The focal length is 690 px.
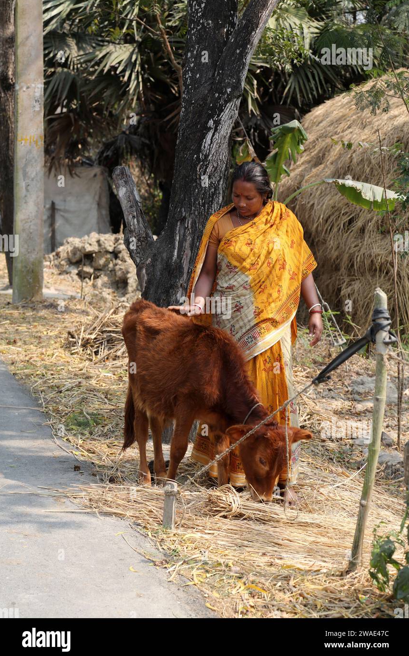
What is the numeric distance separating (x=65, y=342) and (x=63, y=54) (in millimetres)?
8134

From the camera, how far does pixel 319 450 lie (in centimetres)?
629

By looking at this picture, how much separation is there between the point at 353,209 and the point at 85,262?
555 cm

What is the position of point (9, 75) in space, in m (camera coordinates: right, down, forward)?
(-3.35, -4.33, 11.88)

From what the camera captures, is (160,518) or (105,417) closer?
(160,518)

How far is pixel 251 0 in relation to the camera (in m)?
5.36

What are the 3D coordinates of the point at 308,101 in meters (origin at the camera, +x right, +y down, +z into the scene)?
(2.17, -4.73, 14.43)

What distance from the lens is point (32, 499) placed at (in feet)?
14.3

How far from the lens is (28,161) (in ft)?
34.8

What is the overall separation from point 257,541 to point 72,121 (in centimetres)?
1321

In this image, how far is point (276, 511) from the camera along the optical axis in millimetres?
4350

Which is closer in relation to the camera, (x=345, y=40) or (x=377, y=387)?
(x=377, y=387)

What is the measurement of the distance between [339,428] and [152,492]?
9.26 feet

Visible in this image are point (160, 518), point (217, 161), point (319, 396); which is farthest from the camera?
point (319, 396)

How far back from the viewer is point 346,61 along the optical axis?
8.93 meters

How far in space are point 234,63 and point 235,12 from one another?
0.66 metres

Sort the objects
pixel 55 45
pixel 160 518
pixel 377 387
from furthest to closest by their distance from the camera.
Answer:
pixel 55 45 > pixel 160 518 > pixel 377 387

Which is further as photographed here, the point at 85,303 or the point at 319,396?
the point at 85,303

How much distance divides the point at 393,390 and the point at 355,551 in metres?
5.09

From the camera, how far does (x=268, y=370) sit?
470cm

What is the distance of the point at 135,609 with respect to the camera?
3082mm

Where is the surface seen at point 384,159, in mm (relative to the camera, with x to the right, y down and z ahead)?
(2564, -2407, 9850)

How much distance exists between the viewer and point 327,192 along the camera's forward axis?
1024 cm
